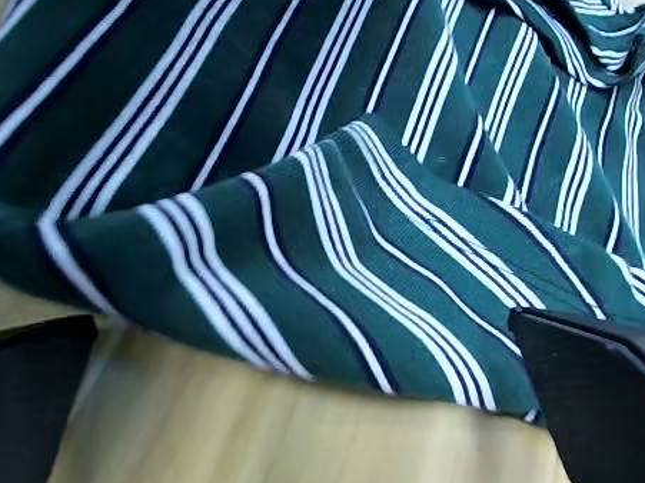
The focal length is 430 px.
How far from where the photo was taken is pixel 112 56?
116 millimetres

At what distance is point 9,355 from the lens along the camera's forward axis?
67mm

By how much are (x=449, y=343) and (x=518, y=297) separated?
0.109ft

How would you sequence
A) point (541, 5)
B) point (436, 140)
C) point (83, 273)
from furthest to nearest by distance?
point (541, 5) → point (436, 140) → point (83, 273)

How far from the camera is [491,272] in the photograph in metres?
0.14

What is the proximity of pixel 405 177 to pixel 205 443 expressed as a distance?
9.5cm

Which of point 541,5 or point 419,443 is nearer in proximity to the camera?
point 419,443

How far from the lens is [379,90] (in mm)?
149

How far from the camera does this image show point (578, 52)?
0.687 ft

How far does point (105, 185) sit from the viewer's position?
10.6 cm

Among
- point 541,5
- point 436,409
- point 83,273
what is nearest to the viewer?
point 83,273

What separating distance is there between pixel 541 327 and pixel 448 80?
0.351 feet

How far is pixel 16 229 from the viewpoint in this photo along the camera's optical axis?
0.296ft

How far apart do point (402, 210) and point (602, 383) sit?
77 millimetres

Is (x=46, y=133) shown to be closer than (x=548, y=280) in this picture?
Yes

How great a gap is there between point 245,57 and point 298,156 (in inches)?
1.45

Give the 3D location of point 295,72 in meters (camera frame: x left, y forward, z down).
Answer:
(0.008, 0.139, -0.052)

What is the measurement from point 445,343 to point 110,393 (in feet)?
0.28

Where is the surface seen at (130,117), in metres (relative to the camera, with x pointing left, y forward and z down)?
(0.049, 0.114, -0.031)

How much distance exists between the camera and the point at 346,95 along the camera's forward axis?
143mm

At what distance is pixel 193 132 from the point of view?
120mm

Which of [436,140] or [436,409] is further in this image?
[436,140]

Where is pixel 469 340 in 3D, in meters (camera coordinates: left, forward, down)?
(-0.043, 0.125, 0.029)
